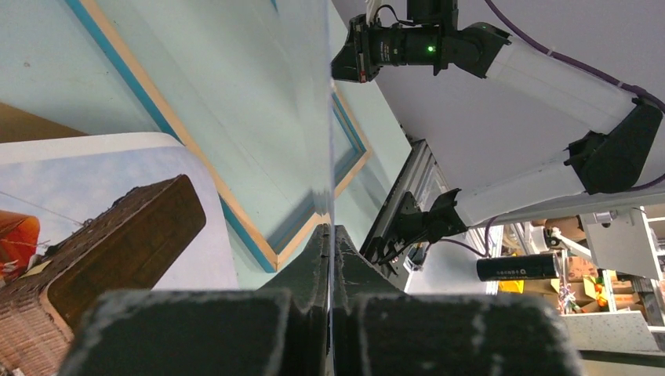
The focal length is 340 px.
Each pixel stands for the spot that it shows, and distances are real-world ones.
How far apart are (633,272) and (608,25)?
0.82 metres

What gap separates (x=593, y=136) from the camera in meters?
0.46

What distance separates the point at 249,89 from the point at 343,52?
17.6 centimetres

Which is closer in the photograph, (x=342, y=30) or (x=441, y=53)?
(x=441, y=53)

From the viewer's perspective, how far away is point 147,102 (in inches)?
14.78

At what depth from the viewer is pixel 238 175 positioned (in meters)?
0.45

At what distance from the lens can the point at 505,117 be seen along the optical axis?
2.646 ft

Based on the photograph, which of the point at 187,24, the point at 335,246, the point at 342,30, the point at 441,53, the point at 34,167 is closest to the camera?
the point at 335,246

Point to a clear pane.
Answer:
[327,142]

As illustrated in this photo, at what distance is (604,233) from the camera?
3.524ft

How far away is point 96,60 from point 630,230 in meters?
1.34

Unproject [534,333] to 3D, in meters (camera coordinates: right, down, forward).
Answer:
(0.018, 0.013, 0.031)

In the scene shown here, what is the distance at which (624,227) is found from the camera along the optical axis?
1.02 metres

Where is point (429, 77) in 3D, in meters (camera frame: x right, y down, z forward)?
(0.229, -0.269, 0.818)

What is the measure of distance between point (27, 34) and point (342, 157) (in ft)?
1.47

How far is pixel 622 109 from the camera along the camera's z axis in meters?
0.42

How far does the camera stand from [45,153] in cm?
29.7

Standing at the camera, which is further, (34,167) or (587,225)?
(587,225)
